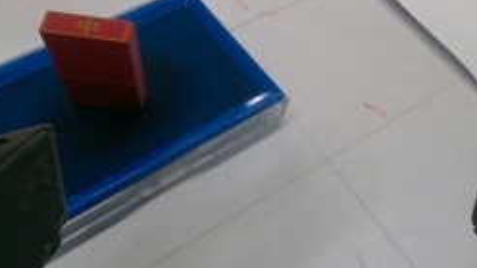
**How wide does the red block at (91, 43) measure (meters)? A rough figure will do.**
0.03

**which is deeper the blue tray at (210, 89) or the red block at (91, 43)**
blue tray

